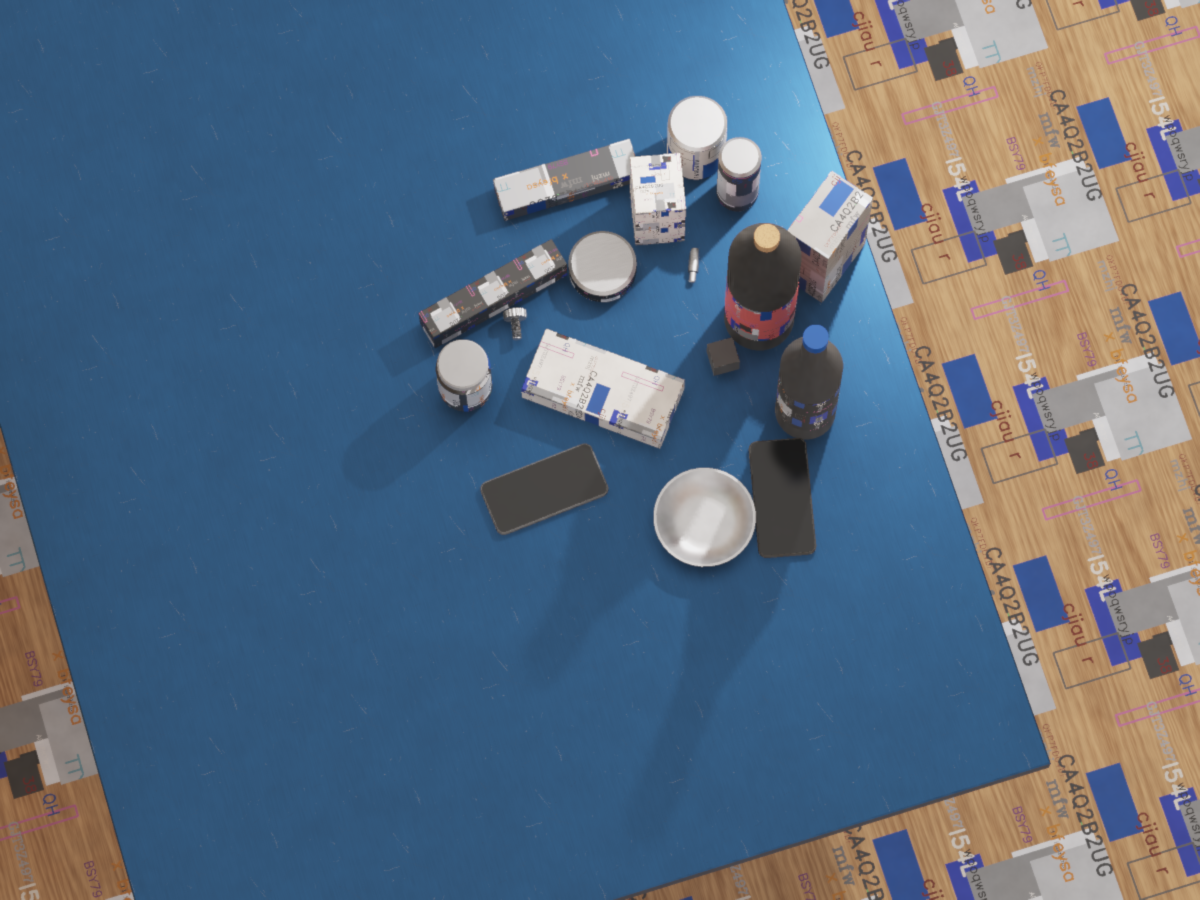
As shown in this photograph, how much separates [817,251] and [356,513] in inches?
25.84

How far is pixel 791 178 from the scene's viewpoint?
5197 millimetres

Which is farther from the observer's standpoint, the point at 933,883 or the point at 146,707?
the point at 933,883

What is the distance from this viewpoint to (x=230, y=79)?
5240mm

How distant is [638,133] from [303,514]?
0.651 metres

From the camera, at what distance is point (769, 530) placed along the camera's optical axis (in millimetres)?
5061

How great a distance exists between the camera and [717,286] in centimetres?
515.8

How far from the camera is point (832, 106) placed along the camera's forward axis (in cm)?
589.6

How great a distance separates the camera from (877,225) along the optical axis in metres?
5.845

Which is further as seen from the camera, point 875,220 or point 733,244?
point 875,220

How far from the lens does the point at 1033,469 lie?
18.844 ft

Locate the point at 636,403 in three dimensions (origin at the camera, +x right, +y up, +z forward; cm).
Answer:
(4.5, 5.8, 507.7)

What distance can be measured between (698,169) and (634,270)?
15.4cm

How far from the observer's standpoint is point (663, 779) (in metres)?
4.984

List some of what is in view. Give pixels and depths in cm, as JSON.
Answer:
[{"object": "bottle", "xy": [762, 286], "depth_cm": 490.4}, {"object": "bowl", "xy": [704, 517], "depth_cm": 507.0}]

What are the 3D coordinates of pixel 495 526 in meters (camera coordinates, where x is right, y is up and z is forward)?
(-0.129, -0.094, 5.066)

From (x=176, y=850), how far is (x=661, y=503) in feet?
2.388
